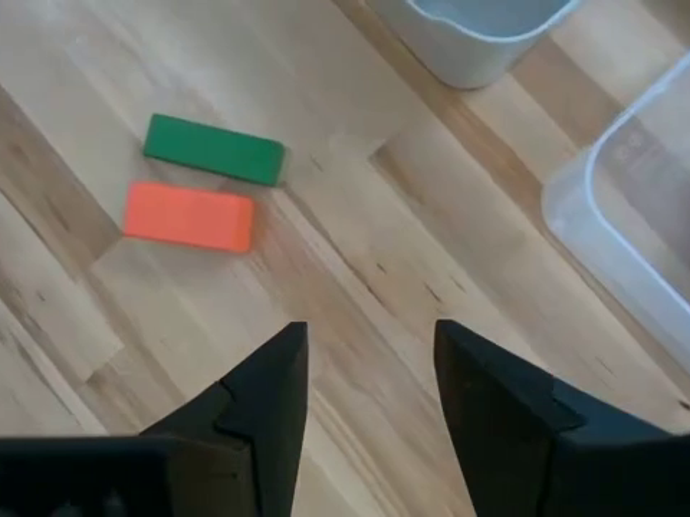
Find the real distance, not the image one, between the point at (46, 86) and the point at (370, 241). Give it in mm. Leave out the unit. 218
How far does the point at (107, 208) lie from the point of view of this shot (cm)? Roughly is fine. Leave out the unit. 27
